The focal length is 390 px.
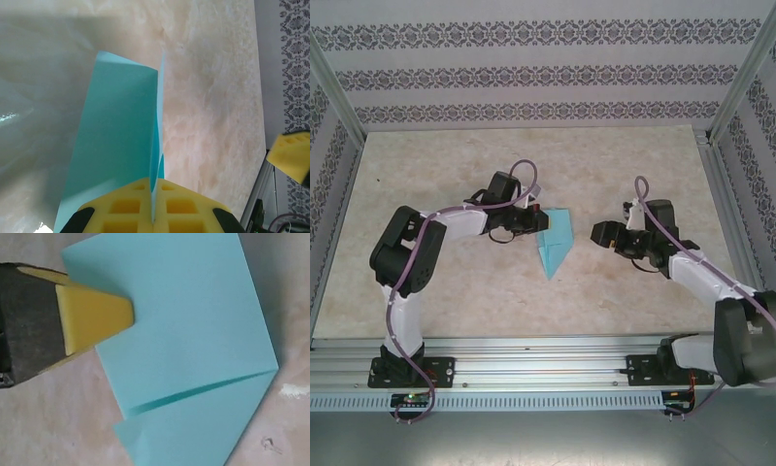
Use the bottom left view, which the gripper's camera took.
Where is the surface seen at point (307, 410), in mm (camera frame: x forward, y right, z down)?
(179, 74, 30)

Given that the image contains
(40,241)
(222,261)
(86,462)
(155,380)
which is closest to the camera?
(222,261)

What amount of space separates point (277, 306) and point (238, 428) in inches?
2.74

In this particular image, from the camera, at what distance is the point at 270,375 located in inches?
7.48

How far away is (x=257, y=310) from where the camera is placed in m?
0.18

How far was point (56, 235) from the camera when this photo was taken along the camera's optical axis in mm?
459

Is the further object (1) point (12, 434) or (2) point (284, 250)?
(1) point (12, 434)

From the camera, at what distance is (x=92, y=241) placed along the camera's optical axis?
0.21 metres

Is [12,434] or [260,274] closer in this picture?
[260,274]

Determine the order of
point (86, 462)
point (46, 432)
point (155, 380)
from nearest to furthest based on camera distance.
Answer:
point (155, 380), point (86, 462), point (46, 432)

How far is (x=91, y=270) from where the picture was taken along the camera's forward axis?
0.21 meters

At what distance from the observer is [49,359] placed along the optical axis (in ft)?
0.63

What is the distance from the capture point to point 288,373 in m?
0.19

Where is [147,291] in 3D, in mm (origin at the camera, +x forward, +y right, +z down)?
(201, -3, -30)

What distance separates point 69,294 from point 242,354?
88 millimetres

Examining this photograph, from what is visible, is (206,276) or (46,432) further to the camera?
(46,432)

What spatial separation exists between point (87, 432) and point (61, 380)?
7.8cm

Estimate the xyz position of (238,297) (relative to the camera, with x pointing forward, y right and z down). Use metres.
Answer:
(0.186, 0.041, -0.026)

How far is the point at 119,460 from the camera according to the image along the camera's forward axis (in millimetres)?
310

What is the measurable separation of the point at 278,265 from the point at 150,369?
0.09 metres

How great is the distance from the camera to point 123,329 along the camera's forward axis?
0.20 metres

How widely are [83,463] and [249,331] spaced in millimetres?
231

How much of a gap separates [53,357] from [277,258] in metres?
0.13
